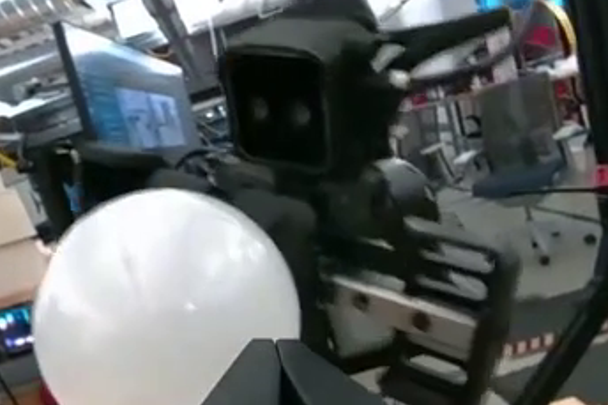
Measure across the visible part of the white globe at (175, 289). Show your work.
Physical size ≈ 6.3 cm
Edges: (52, 390), (255, 224)
Size in pixels = √((255 - 52)² + (390 - 224)²) = 262 px
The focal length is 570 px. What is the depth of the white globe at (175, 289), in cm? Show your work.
Distance = focal length · physical size / size in pixels = 570 · 6.3 / 262 = 13.7 cm
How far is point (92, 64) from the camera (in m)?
0.86
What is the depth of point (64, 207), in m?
0.94
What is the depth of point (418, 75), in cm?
22.4
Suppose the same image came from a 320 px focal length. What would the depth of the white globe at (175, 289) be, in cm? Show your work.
Distance = focal length · physical size / size in pixels = 320 · 6.3 / 262 = 7.7 cm
